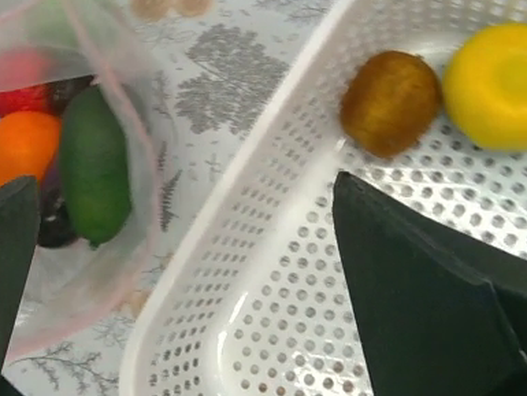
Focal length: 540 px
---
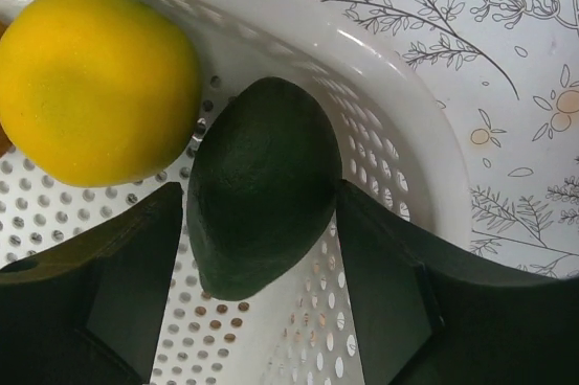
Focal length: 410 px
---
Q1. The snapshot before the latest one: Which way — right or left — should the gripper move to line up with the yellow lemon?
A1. Right.

